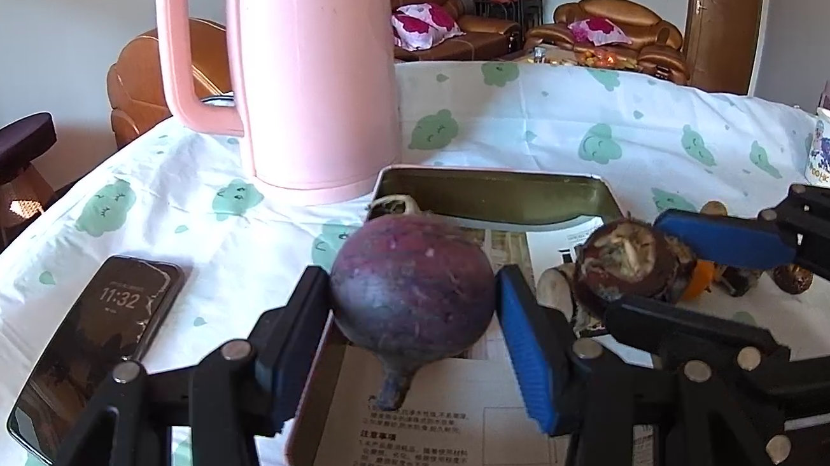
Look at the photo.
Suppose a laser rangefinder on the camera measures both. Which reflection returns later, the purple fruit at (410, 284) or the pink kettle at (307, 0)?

the pink kettle

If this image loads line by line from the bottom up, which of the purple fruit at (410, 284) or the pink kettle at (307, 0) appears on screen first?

the purple fruit

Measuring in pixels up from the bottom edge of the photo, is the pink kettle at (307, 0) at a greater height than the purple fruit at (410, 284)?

yes

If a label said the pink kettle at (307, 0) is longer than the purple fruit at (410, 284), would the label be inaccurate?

no

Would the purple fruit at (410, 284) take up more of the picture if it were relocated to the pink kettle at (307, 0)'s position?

no

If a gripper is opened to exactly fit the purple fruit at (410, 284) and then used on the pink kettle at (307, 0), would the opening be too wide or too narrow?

too narrow

